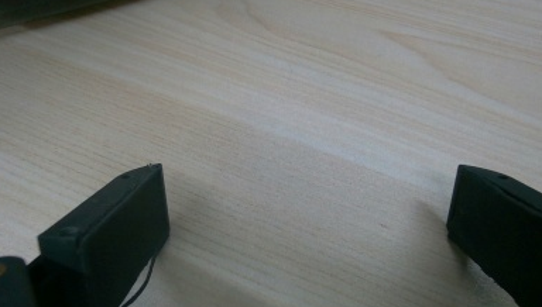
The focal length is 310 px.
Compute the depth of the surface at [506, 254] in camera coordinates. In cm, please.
6.6 cm
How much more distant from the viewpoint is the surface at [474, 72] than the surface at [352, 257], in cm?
3.4 cm
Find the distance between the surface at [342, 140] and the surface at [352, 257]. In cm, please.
4.2 cm
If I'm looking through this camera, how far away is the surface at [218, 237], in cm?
9.9 cm
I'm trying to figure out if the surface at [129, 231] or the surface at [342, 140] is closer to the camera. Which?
the surface at [129, 231]
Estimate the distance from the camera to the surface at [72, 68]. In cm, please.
13.5 cm
